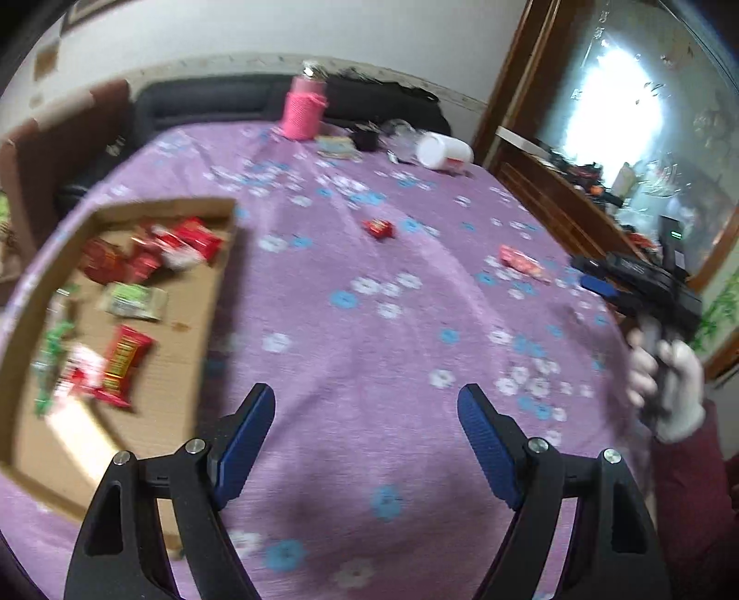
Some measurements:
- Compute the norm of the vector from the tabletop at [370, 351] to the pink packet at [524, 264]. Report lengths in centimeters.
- Roughly 29.6cm
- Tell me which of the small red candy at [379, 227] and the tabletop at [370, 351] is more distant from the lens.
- The small red candy
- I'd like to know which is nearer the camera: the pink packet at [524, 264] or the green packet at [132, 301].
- The green packet
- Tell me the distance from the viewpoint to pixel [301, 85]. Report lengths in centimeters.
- Roughly 43.7cm
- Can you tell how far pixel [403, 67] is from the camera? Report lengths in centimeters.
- Roughly 123.1cm
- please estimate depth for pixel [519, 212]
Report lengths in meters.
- Roughly 0.543m
